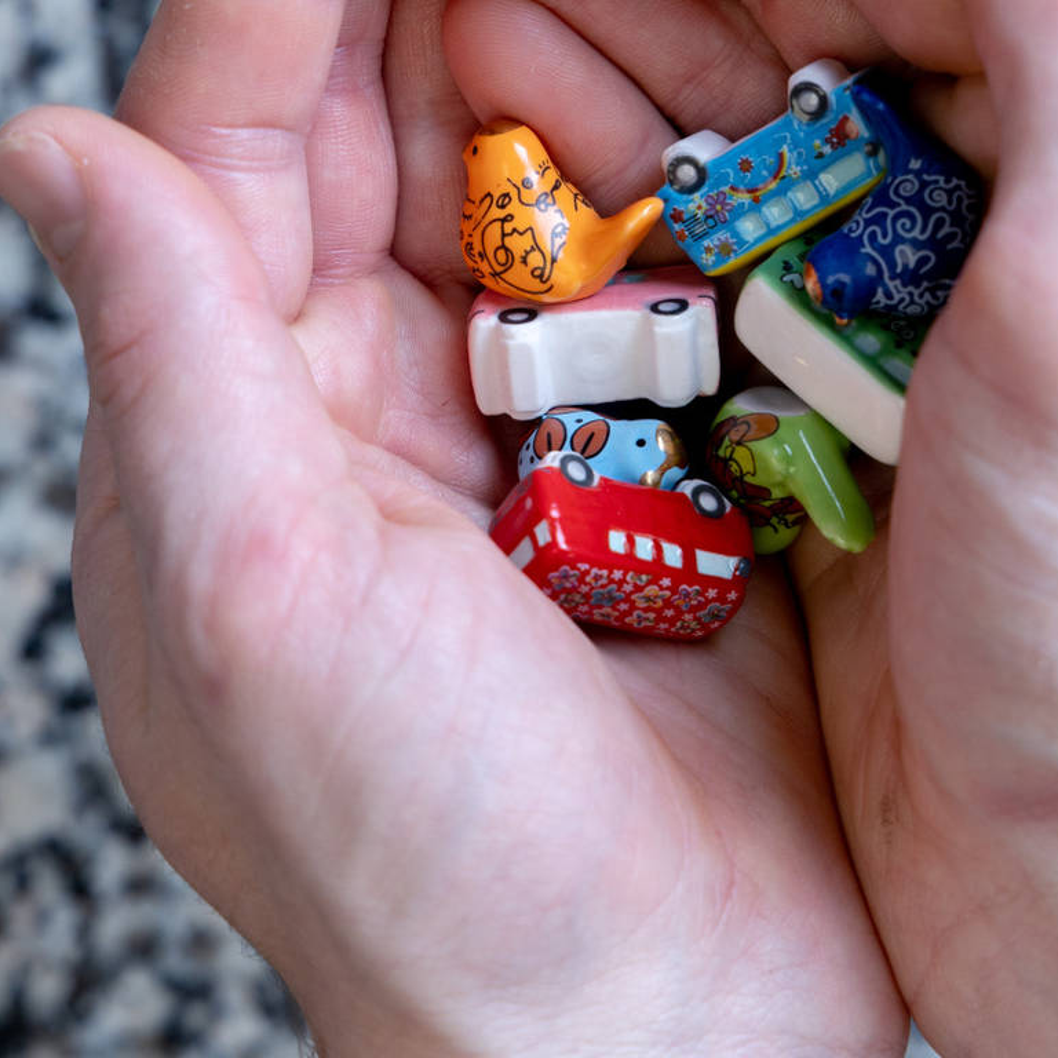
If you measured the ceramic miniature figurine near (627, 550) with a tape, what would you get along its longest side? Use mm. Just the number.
32

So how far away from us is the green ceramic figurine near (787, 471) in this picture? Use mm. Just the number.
279

